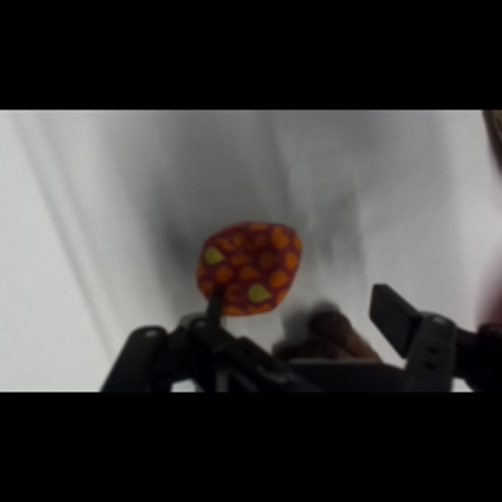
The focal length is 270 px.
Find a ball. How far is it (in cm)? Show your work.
Pixel: (249, 267)
Opposite edges: (198, 268), (296, 268)
Size in the image = 296 - 198 = 98 px
Physical size ≈ 5.9 cm
Depth = focal length × physical size / size in the image = 270 × 5.9 / 98 = 16.3 cm
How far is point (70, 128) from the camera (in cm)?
18.0
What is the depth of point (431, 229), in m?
0.209
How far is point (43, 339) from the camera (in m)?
0.205
